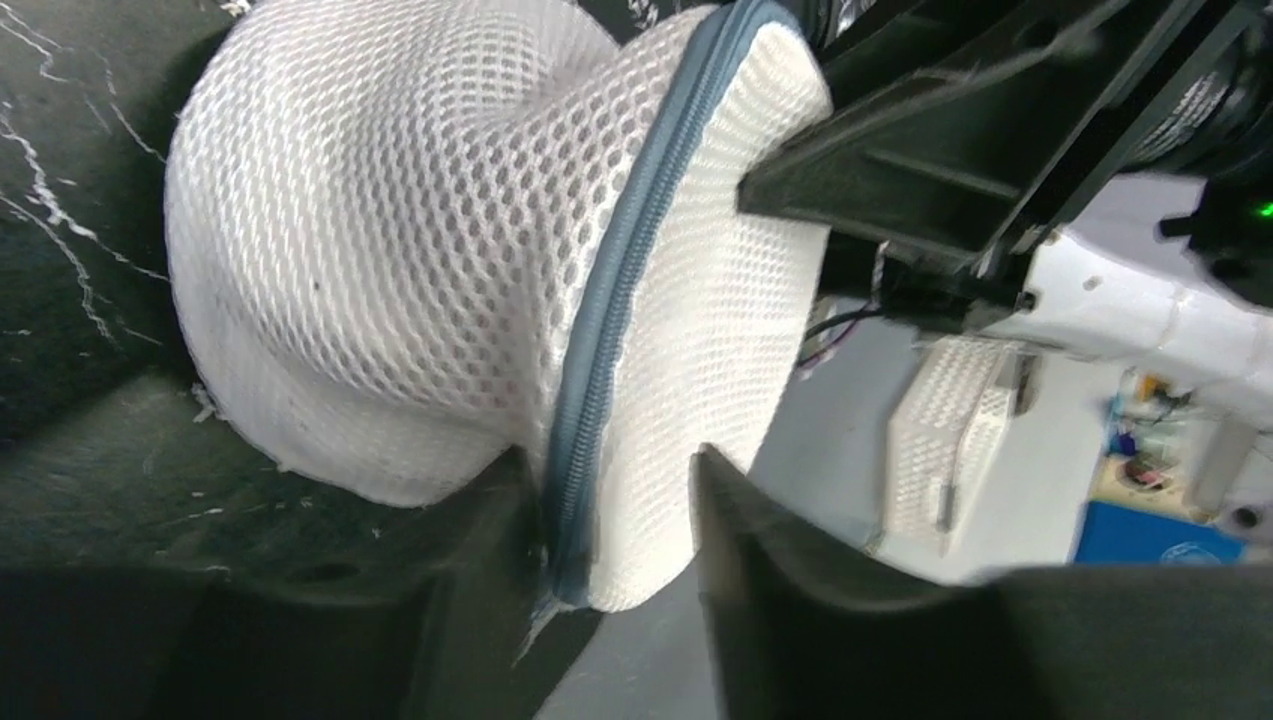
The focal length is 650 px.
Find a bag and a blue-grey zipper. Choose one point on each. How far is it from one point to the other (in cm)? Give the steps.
Bag: at (479, 278), depth ≈ 12.9 cm
Blue-grey zipper: at (718, 45), depth ≈ 13.2 cm
Difference in the image plane ≈ 6.8 cm
Depth difference = 13.2 - 12.9 = 0.3 cm
Total distance = sqrt(difference in the image plane^2 + depth difference^2) = sqrt(6.8^2 + 0.3^2) = 6.8 cm
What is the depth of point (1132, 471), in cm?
230.7
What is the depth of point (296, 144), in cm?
14.7
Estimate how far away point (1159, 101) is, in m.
0.169
